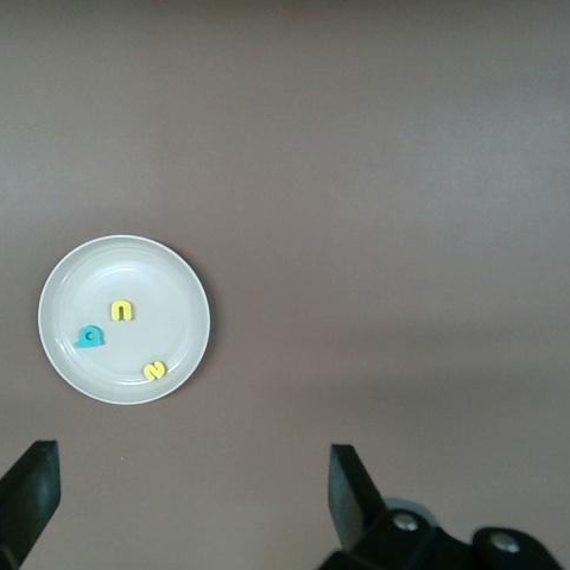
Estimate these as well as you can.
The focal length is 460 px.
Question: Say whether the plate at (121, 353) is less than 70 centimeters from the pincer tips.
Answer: yep

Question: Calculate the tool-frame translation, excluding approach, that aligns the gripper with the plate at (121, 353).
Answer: 11.4 centimeters to the left and 6.5 centimeters down

